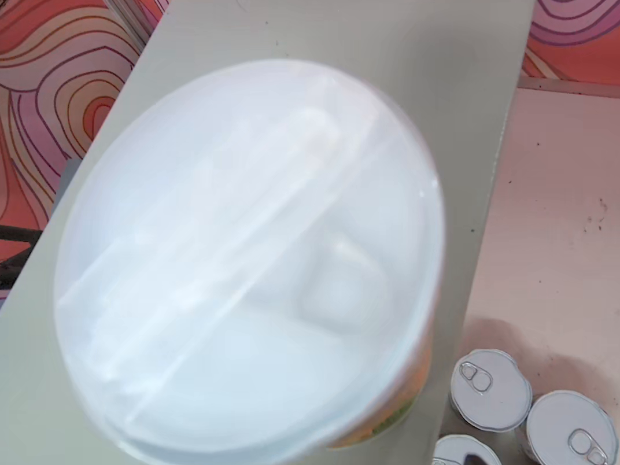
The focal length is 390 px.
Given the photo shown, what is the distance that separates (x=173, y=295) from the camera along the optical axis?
0.074m

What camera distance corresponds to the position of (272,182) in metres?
0.077

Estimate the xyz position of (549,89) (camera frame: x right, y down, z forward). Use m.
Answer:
(0.349, -0.193, 0.567)

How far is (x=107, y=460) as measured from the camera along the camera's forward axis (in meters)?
0.151

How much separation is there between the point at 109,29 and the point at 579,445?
37.73 inches

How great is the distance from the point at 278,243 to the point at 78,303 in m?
0.043

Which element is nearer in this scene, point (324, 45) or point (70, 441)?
point (70, 441)

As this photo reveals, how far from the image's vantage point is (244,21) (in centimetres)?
23.2

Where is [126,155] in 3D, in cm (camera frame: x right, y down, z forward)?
(-3.9, -1.5, 8.6)

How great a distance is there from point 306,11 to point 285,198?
0.180 meters

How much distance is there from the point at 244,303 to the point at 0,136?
787mm

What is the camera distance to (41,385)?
0.173m

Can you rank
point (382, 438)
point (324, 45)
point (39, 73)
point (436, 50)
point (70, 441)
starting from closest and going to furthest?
point (382, 438), point (70, 441), point (436, 50), point (324, 45), point (39, 73)

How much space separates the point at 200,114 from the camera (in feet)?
0.278

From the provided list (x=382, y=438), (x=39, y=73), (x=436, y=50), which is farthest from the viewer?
(x=39, y=73)

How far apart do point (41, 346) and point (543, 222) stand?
1.717 feet

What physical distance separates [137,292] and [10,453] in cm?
14.8

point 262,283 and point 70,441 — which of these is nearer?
point 262,283

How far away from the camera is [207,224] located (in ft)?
0.253

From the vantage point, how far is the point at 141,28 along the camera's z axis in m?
0.834

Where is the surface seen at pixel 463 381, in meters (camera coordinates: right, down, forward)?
(0.157, 0.143, 0.385)

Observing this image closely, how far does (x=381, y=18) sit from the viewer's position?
0.664 ft

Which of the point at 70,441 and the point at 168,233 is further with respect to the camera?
the point at 70,441
